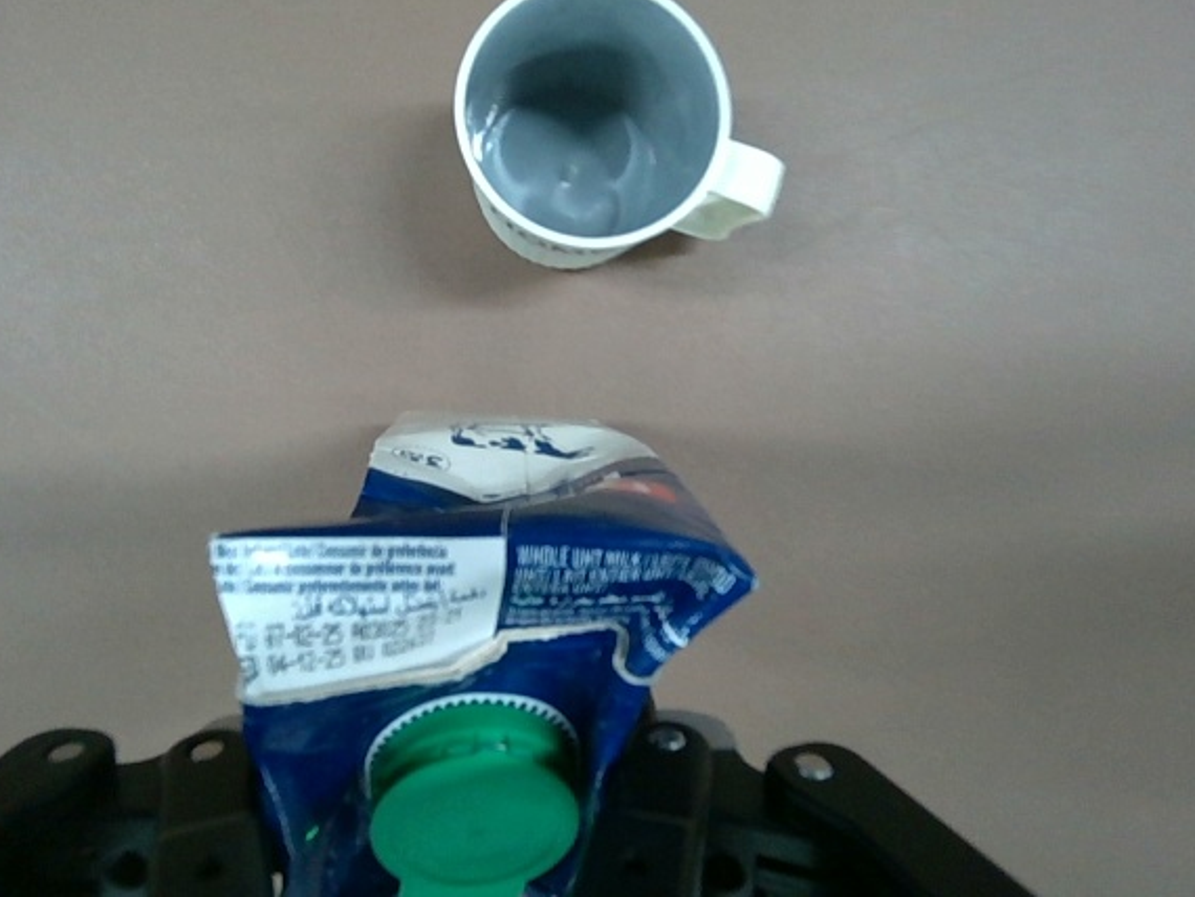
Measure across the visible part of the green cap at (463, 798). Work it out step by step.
True size ≈ 2.6 cm
Edge pixels: (374, 798), (573, 798)
Apparent size = 573 − 374 = 199 px
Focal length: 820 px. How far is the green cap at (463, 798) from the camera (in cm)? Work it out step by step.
Depth = focal length × true size ÷ apparent size = 820 × 2.6 ÷ 199 = 10.7 cm
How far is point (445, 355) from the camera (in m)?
0.34
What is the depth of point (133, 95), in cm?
32.5
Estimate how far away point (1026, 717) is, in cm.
35.9
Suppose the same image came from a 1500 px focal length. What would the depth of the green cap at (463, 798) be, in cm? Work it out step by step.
Depth = focal length × true size ÷ apparent size = 1500 × 2.6 ÷ 199 = 19.6 cm
